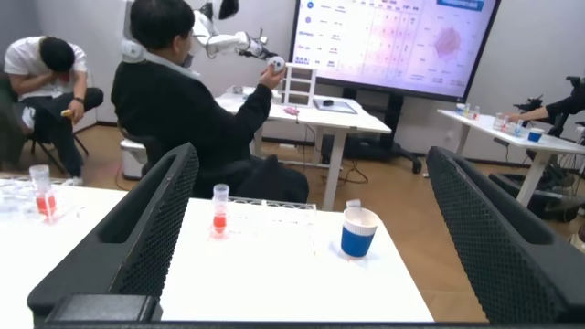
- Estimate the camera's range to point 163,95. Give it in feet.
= 3.3
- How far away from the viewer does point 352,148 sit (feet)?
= 11.0
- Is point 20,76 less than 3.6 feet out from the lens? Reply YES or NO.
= NO.
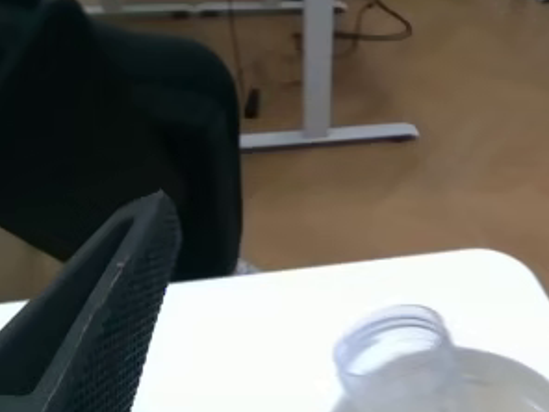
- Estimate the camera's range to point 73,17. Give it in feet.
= 2.3
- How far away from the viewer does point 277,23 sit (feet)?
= 7.8
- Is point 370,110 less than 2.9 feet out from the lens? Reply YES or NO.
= NO.
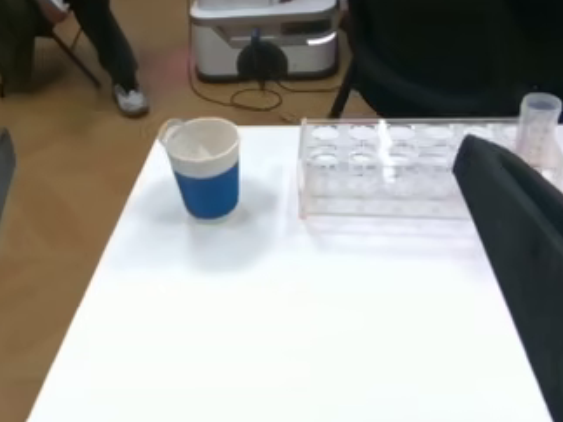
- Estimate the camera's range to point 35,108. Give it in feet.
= 7.3
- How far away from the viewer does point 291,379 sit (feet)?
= 1.5
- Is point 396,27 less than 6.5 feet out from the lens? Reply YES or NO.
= YES.
